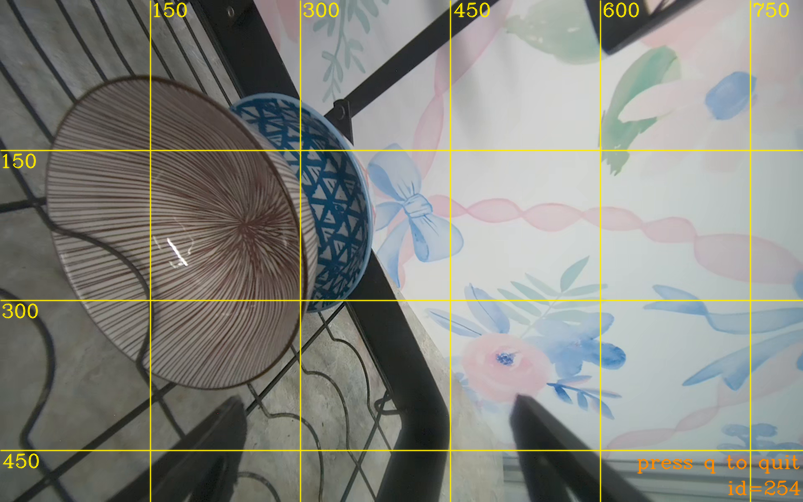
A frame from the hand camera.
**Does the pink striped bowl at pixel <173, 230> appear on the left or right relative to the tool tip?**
left

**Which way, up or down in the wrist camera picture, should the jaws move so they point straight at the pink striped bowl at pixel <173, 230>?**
up

